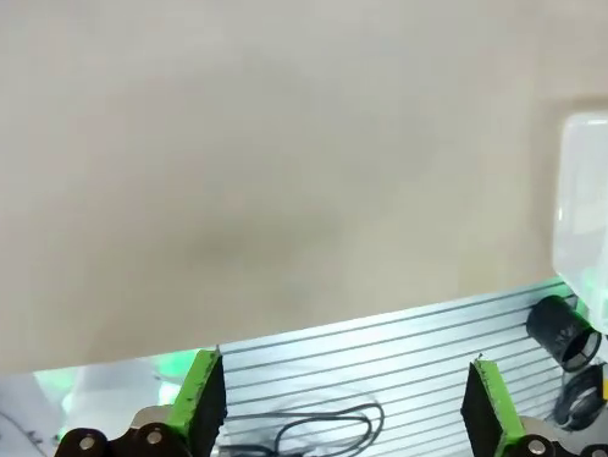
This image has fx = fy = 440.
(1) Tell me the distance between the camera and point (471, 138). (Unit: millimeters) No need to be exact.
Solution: approximately 352 mm
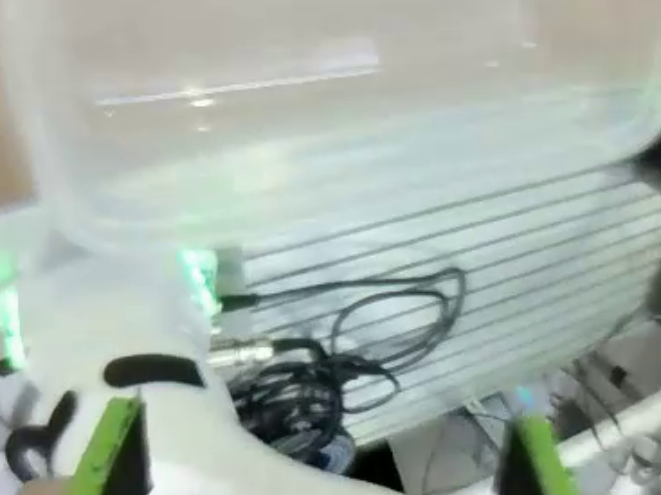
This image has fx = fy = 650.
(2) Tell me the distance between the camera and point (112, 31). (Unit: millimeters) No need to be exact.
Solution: approximately 291 mm
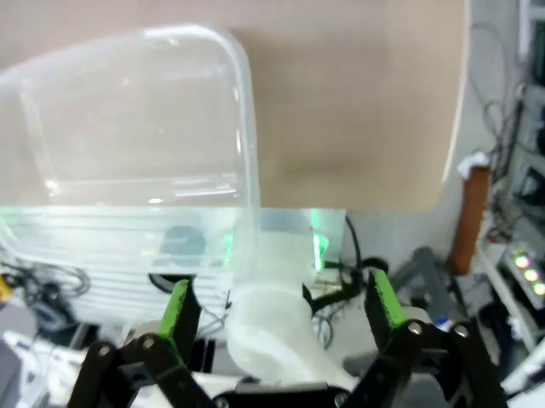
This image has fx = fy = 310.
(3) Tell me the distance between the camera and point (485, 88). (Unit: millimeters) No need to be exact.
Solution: approximately 1026 mm
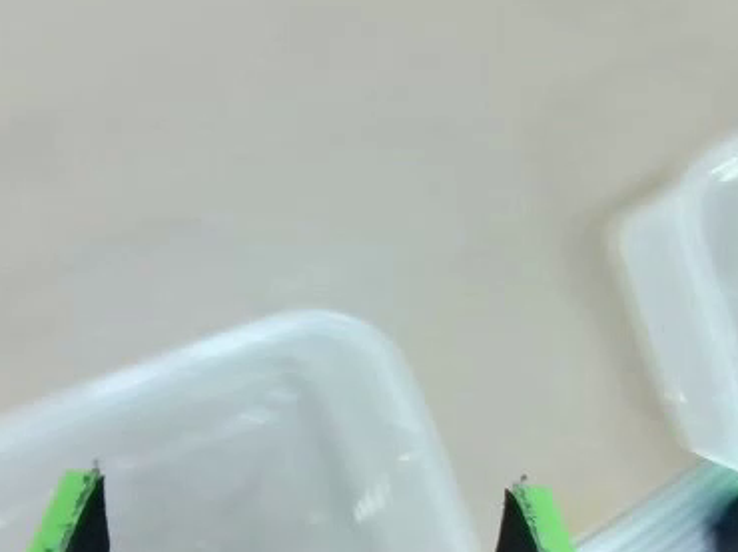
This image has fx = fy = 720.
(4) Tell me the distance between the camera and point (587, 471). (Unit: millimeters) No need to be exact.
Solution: approximately 431 mm
